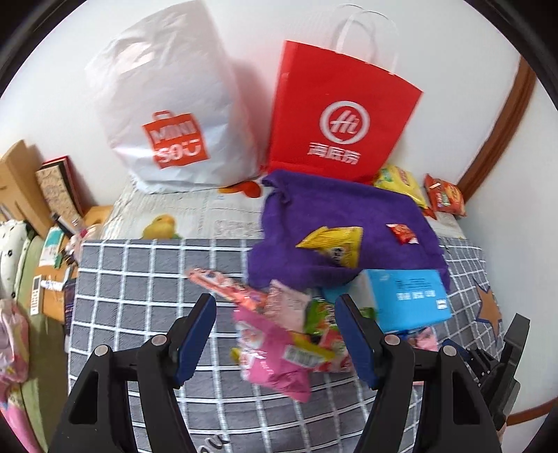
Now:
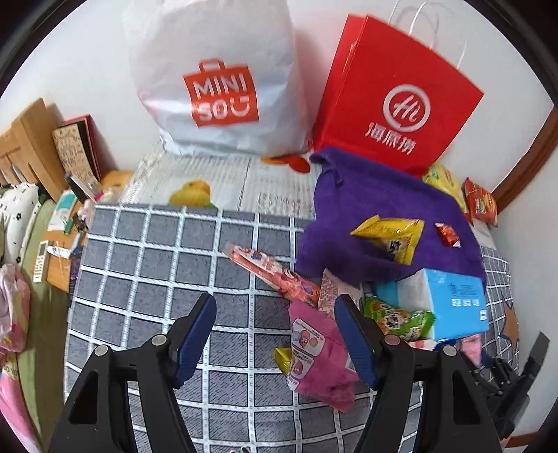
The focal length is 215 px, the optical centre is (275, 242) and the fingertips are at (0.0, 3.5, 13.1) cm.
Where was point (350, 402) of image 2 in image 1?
[307, 394]
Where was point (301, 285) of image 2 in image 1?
[249, 295]
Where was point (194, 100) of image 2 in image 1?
[153, 146]
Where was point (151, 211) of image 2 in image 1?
[128, 245]
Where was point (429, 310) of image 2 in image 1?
[371, 306]
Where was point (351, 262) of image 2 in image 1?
[298, 271]
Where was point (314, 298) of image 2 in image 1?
[262, 305]
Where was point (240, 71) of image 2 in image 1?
[187, 119]
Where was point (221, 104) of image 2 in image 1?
[176, 148]
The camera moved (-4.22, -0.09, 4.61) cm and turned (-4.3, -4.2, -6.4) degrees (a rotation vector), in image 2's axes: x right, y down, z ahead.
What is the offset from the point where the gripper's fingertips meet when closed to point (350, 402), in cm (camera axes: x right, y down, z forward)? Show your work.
In image 1: (307, 394)
Lens distortion: too large to triangulate
Depth by eye ≈ 15.6 cm
Right of the camera ≈ 7.4 cm
Down from the camera ≈ 15.7 cm
From the fingertips = (right, down, depth) - fingertips = (7.4, 15.7, 15.6) - (0.0, 3.5, 13.1) = (7.4, 12.2, 2.5) cm
If I closed now, would that point be between the fingertips? no
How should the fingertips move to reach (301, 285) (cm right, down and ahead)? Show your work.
In image 1: (249, 295)
Lens distortion: small
Without the rotation = (249, 295) rotated by (4.3, 4.2, 6.4) degrees = (260, 276)
Parallax in x = 260 - 301 = -41 px
Pixels from centre = 260 - 275 = -15 px
Depth = (focal length * move right - pixels from centre * move ahead) / parallax = (215 * (-4.22) - (-15) * 4.61) / (-41) = (-907.3 - (-69.15)) / (-41) = -838.15 / (-41) = 20.4 cm
Right of the camera = (x - centre x) * depth / focal length = (301 - 275) * 20.4 / 215 = 2.5 cm
Down from the camera = (y - centre y) * depth / focal length = (285 - 242) * 20.4 / 215 = 4.1 cm
From the fingertips = (right, down, depth) - fingertips = (2.5, 4.1, 20.4) - (0.0, 3.5, 13.1) = (2.5, 0.6, 7.3) cm
If I closed now, would that point be between the fingertips? no
